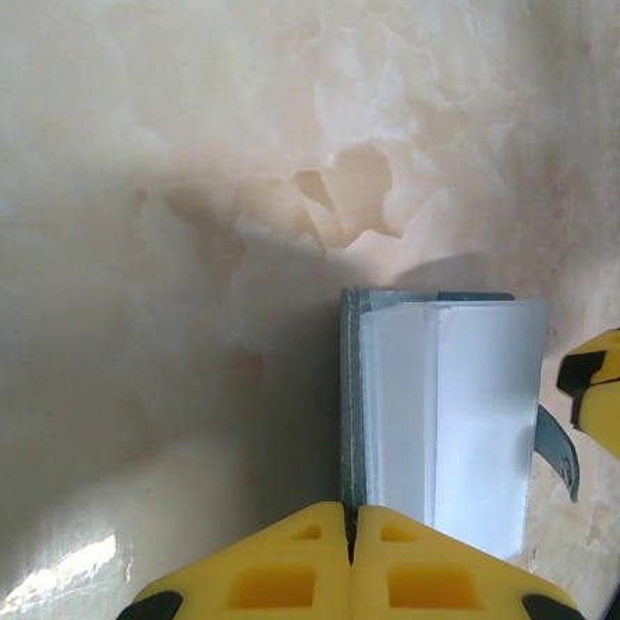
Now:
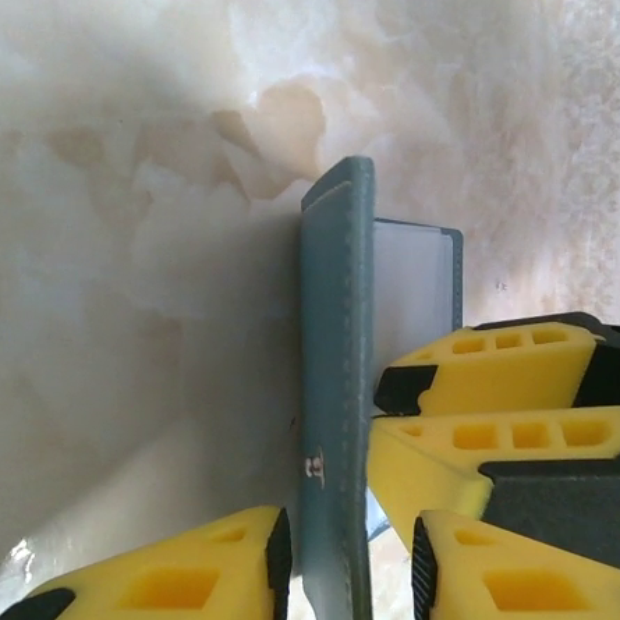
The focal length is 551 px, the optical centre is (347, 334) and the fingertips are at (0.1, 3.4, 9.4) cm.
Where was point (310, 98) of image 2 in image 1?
[378, 158]
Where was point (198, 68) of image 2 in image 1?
[286, 136]
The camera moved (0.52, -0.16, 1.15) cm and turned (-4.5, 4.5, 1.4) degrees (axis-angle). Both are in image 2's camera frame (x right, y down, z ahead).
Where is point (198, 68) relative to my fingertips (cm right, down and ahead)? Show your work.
Match in image 1: (286, 136)
Lens distortion: small
Corrected for the turn = (286, 136) rotated by (4.5, -4.5, -1.4) degrees = (233, 85)
Disparity in x = 233 - 198 = 35 px
Pixels from centre = 233 - 347 = -114 px
Depth = (focal length * move right - pixels from centre * move ahead) / disparity = (551 * 0.52 - (-114) * 1.15) / 35 = (286.52 - (-131.1)) / 35 = 417.62 / 35 = 11.9 cm
Right of the camera = (x - centre x) * depth / focal length = (198 - 347) * 11.9 / 551 = -3.2 cm
Down from the camera = (y - centre y) * depth / focal length = (68 - 334) * 11.9 / 551 = -5.7 cm
Offset = (right, down, depth) - fingertips = (-3.2, -5.7, 11.9) - (0.1, 3.4, 9.4) = (-3.3, -9.1, 2.5) cm
Between the fingers? no
